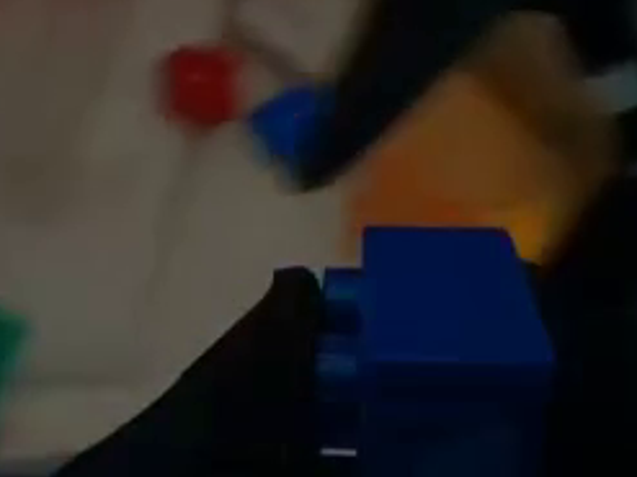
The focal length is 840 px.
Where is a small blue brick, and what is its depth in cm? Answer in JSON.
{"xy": [444, 403], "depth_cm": 8.0}
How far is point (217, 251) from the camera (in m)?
0.40
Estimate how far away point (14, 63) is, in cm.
34.7
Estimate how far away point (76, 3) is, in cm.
37.8
